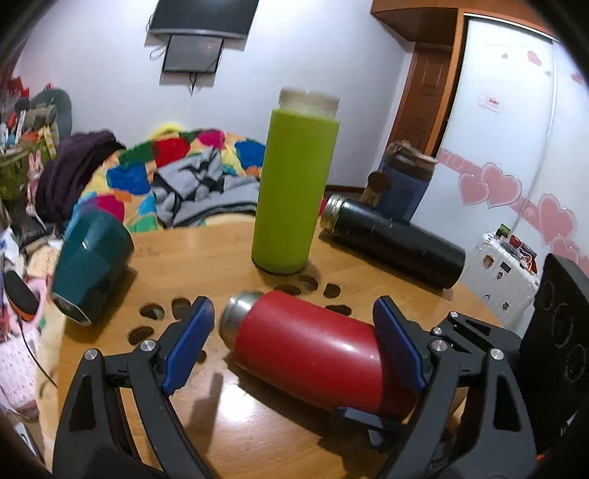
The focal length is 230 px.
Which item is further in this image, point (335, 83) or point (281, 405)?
point (335, 83)

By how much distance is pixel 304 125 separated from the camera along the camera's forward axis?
0.165 m

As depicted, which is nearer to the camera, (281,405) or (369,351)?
(369,351)

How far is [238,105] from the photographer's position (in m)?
1.545

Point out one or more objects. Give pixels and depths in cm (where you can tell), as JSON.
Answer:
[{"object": "blue cup", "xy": [405, 184], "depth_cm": 28.5}, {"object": "green bottle", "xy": [295, 184], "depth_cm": 19.3}, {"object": "teal cup", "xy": [92, 265]}, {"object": "red cup", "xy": [313, 350], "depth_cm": 10.5}, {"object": "black flask", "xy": [390, 243], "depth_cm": 27.4}, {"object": "round wooden table", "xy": [228, 254], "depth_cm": 25.7}]

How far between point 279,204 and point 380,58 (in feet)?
8.492

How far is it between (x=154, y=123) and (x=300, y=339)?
185.4cm

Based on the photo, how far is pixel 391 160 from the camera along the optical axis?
28.4 cm

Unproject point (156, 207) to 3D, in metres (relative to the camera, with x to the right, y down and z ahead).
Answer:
(-0.368, -0.082, 0.520)

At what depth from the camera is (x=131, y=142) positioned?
1.298 meters

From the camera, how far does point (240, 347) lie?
119mm

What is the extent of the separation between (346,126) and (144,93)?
1895 millimetres

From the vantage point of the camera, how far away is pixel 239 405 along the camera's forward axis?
0.121 m

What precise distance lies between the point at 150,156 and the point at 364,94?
7.094ft

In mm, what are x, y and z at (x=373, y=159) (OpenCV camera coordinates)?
(961, -958, 2522)

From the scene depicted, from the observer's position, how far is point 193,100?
4.454 feet

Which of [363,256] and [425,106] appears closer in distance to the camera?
[363,256]

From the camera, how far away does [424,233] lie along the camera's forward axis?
0.888 feet
